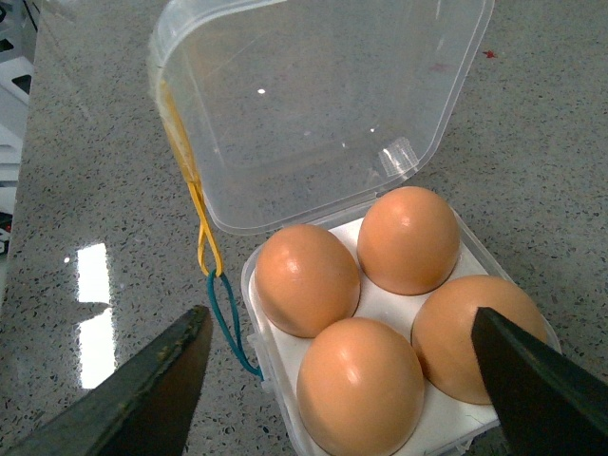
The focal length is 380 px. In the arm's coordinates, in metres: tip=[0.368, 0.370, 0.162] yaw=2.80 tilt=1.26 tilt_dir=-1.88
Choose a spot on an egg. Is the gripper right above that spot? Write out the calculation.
Egg: at (360, 385)
Where the gripper would land: (335, 349)
Offset right in the picture ≈ 0.006 m
Offset up in the picture ≈ -0.011 m
Picture right, in the arm's axes = (cos(yaw), sin(yaw)) = (cos(2.80), sin(2.80)) = (-0.942, 0.335)
Picture up, in the arm's axes = (-sin(yaw), cos(yaw)) = (-0.335, -0.942)
Move = offset right × picture right + offset up × picture up = 0.006 × (-0.942, 0.335) + (-0.011) × (-0.335, -0.942) = (-0.002, 0.012) m
Target = tip + move = (0.368, 0.370) + (-0.002, 0.012) = (0.366, 0.382) m
Distance to move = √((-0.002)² + 0.012²) = 0.012 m
Lined up (within 0.02 m)? 0.012 < 0.02, so yes
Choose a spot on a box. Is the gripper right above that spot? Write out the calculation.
Box: at (385, 303)
Where the gripper would land: (335, 349)
Offset right in the picture ≈ 0.020 m
Offset up in the picture ≈ 0.030 m
Picture right, in the arm's axes = (cos(yaw), sin(yaw)) = (cos(2.80), sin(2.80)) = (-0.942, 0.335)
Picture up, in the arm's axes = (-sin(yaw), cos(yaw)) = (-0.335, -0.942)
Move = offset right × picture right + offset up × picture up = 0.020 × (-0.942, 0.335) + 0.030 × (-0.335, -0.942) = (-0.029, -0.022) m
Target = tip + move = (0.368, 0.370) + (-0.029, -0.022) = (0.339, 0.348) m
Distance to move = √((-0.029)² + (-0.022)²) = 0.036 m
Lined up (within 0.02 m)? 0.036 ≥ 0.02, so no
